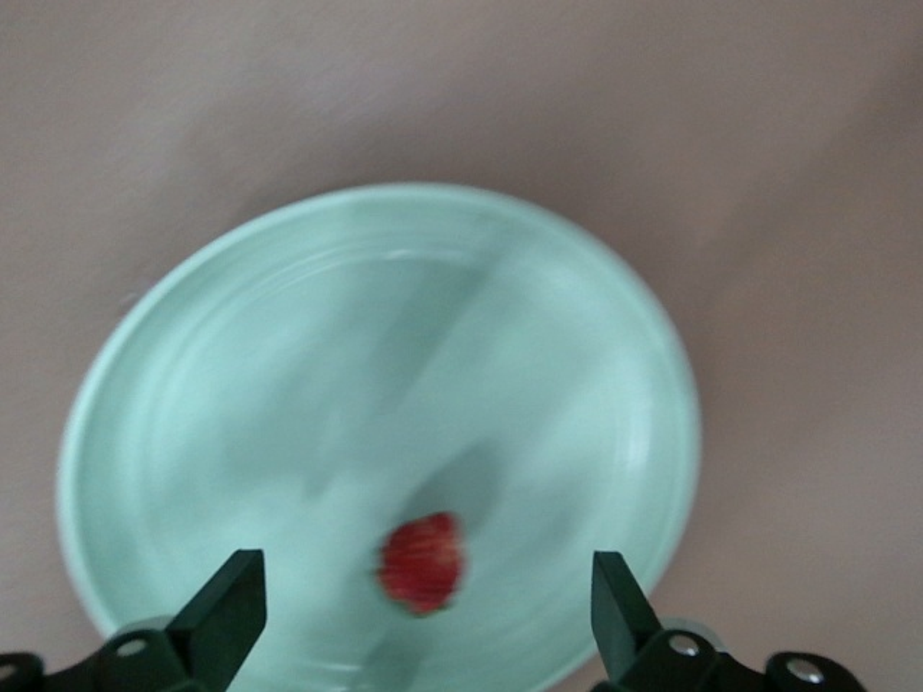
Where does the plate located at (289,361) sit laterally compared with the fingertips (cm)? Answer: Roughly 4.6 cm left for the plate located at (289,361).
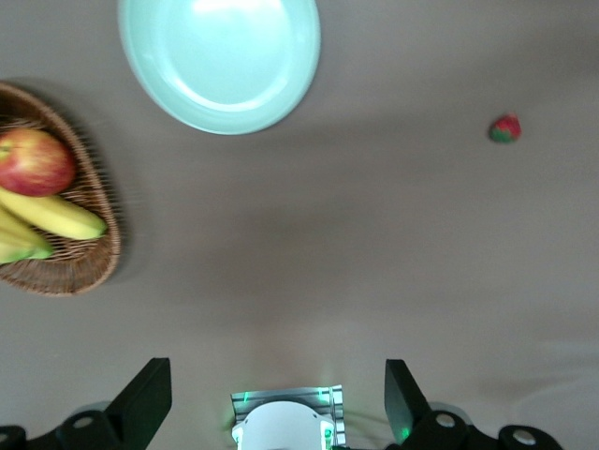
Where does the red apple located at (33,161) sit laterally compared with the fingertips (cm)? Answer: Roughly 27.1 cm left for the red apple located at (33,161).
